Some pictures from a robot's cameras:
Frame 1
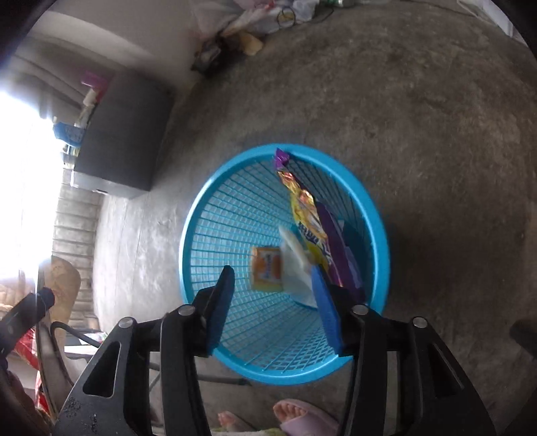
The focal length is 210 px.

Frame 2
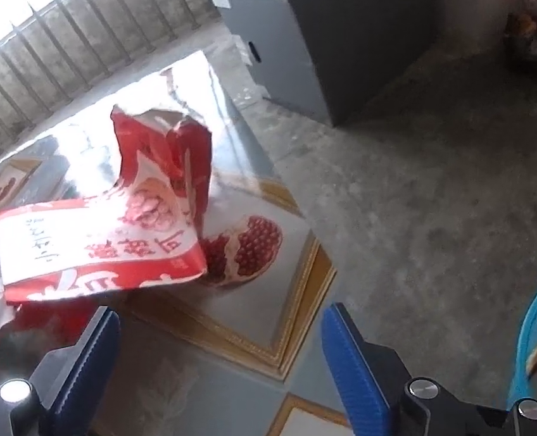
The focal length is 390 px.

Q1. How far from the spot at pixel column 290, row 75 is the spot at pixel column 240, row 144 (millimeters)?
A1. 761mm

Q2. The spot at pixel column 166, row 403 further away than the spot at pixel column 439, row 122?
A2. no

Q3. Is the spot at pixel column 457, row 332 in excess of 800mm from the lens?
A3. no

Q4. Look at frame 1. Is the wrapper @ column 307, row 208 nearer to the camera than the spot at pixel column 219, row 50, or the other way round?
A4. the wrapper @ column 307, row 208

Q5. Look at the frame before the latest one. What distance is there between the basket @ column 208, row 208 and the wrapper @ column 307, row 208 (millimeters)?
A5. 167mm

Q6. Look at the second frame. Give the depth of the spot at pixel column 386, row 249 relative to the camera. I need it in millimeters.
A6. 745mm

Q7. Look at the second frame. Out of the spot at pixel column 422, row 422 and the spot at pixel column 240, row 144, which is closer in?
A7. the spot at pixel column 422, row 422

